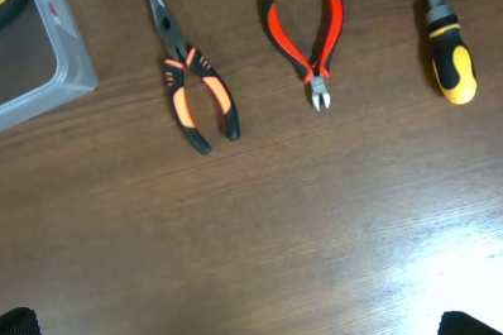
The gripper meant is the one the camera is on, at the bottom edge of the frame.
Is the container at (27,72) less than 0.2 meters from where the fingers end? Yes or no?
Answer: No
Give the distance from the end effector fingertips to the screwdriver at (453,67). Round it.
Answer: About 0.35 meters
